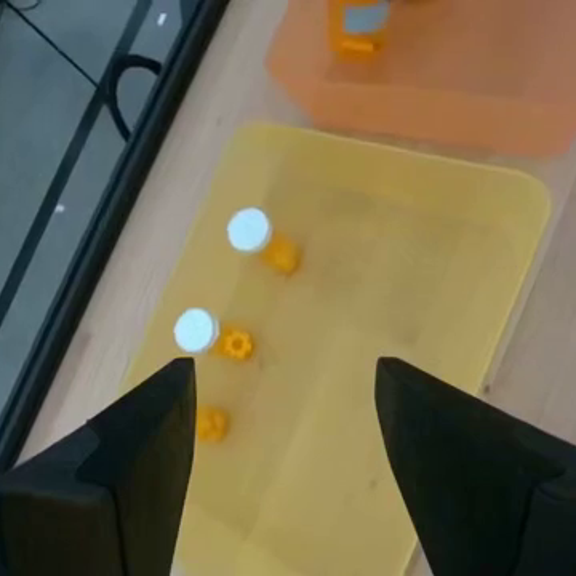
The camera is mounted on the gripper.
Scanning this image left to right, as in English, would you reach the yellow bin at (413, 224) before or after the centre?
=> after
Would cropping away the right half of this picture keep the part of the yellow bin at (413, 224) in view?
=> no
